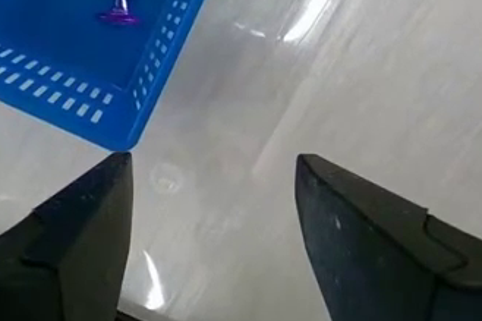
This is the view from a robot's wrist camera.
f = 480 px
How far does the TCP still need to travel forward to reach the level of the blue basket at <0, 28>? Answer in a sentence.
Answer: Only counting the approach direction, the blue basket at <0, 28> is forward of the fingertip plane by 0.145 meters.
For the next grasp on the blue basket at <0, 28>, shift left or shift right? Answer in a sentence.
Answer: To center on the blue basket at <0, 28>, the arm must translate left.
